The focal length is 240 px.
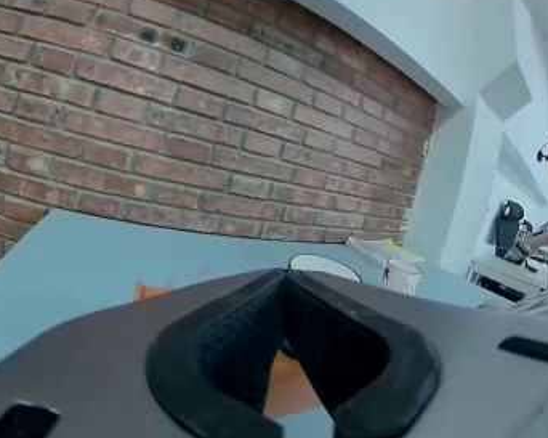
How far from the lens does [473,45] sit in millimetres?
682

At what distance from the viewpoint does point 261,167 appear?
63.3cm

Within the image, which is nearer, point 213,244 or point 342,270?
point 342,270

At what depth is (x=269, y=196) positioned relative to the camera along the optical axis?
67.4 cm

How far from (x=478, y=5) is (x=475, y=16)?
68 millimetres

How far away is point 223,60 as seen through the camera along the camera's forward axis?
1.600ft

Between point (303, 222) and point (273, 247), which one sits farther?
point (303, 222)

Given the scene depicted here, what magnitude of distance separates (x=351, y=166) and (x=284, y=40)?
1.466 ft

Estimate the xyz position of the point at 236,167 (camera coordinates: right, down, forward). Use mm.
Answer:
(-97, -128, 604)

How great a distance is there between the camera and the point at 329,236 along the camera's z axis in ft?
2.707

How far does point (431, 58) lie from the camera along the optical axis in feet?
1.965

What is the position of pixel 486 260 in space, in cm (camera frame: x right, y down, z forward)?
(114.6, 29.4, 110.6)

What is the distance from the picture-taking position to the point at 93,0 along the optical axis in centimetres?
31.6

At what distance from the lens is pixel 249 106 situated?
1.832 feet

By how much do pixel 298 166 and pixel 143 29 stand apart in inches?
20.95

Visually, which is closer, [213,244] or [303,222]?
[213,244]

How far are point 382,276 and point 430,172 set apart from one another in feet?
1.878

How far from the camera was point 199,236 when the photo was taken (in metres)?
0.611

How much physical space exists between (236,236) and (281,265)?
15.9 centimetres

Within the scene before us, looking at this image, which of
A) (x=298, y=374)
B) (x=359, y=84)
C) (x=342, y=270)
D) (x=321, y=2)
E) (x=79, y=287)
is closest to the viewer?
(x=298, y=374)

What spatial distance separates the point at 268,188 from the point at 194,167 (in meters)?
0.208

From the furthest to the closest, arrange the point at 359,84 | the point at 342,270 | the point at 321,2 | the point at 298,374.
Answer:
the point at 359,84 → the point at 321,2 → the point at 342,270 → the point at 298,374

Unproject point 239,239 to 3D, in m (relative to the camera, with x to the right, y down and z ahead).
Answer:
(-0.093, 0.058, 0.668)
